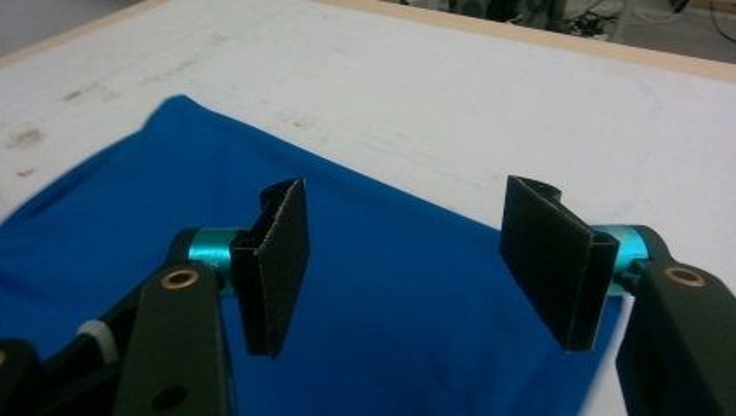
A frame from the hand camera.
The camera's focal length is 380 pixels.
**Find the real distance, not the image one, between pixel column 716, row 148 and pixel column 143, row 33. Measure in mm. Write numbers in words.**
Five hundred sixty-nine millimetres.

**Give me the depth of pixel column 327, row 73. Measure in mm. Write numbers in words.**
Three hundred fifty millimetres.

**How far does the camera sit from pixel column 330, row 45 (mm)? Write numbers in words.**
Three hundred eighty-nine millimetres.

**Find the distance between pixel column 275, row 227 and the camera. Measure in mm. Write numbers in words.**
Eighty-four millimetres.

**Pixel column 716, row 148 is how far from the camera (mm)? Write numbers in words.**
Two hundred forty-five millimetres.

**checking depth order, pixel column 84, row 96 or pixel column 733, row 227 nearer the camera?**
Pixel column 733, row 227.

